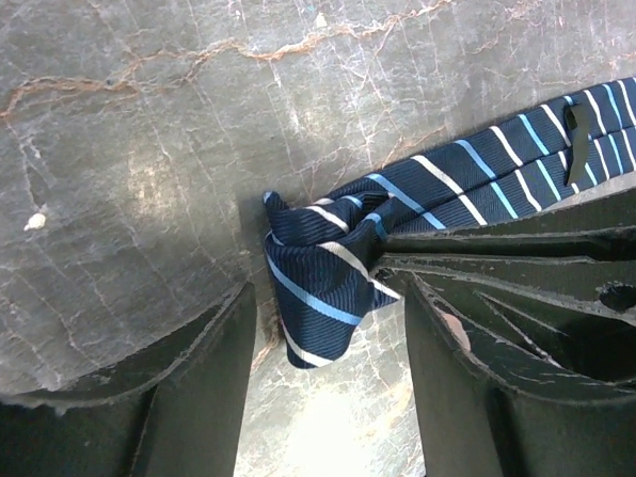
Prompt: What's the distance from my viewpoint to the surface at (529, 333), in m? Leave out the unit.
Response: 0.153

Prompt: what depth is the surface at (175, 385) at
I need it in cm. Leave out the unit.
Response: 7.3

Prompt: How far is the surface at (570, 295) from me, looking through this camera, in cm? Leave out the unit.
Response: 12.9

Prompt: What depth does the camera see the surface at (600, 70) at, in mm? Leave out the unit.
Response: 285

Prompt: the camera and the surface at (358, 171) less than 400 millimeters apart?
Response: yes

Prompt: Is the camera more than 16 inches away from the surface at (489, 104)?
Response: no

